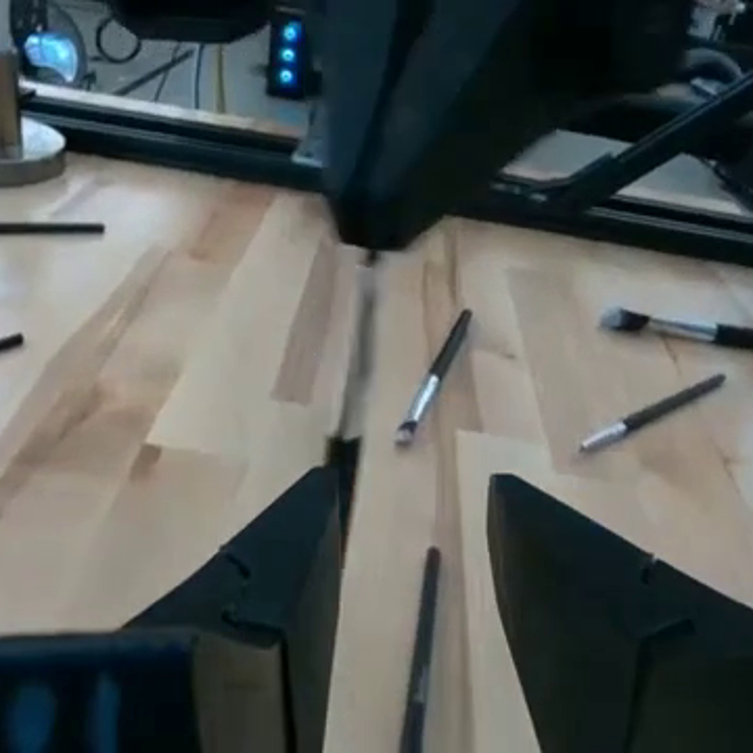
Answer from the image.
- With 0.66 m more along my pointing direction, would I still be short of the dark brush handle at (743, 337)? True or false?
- False
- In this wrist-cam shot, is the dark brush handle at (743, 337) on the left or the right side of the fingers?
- Going by the photo, right.
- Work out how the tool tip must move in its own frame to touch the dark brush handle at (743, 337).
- The gripper should go 0.231 m to the right, 0.064 m down and 0.316 m forward.
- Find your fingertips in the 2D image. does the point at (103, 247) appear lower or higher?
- In the 2D image, the point at (103, 247) appears higher than the fingertips.
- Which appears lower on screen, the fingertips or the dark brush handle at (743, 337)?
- The fingertips are lower in the picture.
